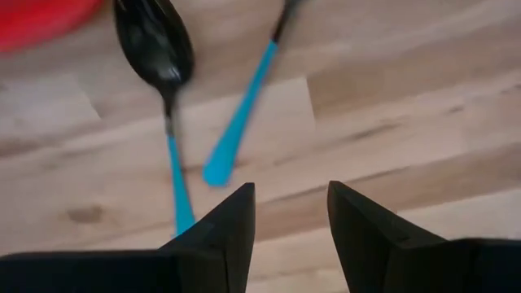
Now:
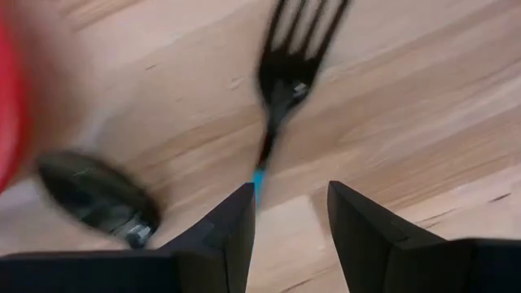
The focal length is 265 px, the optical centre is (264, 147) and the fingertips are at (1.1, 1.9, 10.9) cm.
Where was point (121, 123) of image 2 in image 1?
out of view
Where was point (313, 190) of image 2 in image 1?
[311, 73]
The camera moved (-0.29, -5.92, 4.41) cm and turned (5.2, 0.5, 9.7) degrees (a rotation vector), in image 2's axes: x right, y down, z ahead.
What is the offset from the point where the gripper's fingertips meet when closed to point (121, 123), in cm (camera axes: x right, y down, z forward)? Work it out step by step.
Match in image 1: out of view, so can't triangulate
Depth by eye ≈ 11.5 cm
Right of the camera = (x - centre x) * depth / focal length = (121 - 264) * 11.5 / 265 = -6.2 cm
Down from the camera = (y - centre y) * depth / focal length = (123 - 147) * 11.5 / 265 = -1.0 cm
From the fingertips = (right, down, depth) - fingertips = (-6.2, -1.0, 11.5) - (1.1, 1.9, 10.9) = (-7.3, -2.9, 0.6) cm
Is that point where the fingertips would close? no
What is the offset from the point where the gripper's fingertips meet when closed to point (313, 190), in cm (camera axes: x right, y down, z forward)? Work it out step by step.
Match in image 1: (311, 73)
Lens distortion: small
With the camera's turn undone = (311, 73) rotated by (-5.2, -0.5, -9.7) degrees = (297, 92)
Disparity in y = 92 - 190 = -98 px
Pixels from centre = 92 - 147 = -55 px
Depth = (focal length * move down - pixels from centre * move ahead) / disparity = (265 * (-5.92) - (-55) * 4.41) / (-98) = (-1568.8 - (-242.55)) / (-98) = -1326.25 / (-98) = 13.5 cm
Right of the camera = (x - centre x) * depth / focal length = (313 - 264) * 13.5 / 265 = 2.5 cm
Down from the camera = (y - centre y) * depth / focal length = (190 - 147) * 13.5 / 265 = 2.2 cm
From the fingertips = (right, down, depth) - fingertips = (2.5, 2.2, 13.5) - (1.1, 1.9, 10.9) = (1.4, 0.3, 2.6) cm
Is that point where the fingertips would close? no
